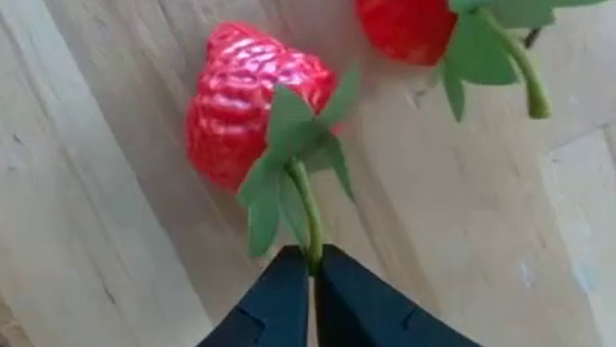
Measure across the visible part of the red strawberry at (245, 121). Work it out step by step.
True span: about 3.1 cm
Edge pixels: (217, 184), (281, 43)
Span in the image = sqrt((281 - 217)^2 + (184 - 43)^2) = 155 px
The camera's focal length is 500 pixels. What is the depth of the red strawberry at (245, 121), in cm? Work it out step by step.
Depth = focal length * true span / span in the image = 500 * 3.1 / 155 = 10.0 cm
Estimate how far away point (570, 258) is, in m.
0.122
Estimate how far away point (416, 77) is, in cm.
11.4
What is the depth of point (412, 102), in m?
0.115
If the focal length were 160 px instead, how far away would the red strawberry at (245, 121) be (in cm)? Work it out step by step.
Depth = focal length * true span / span in the image = 160 * 3.1 / 155 = 3.2 cm
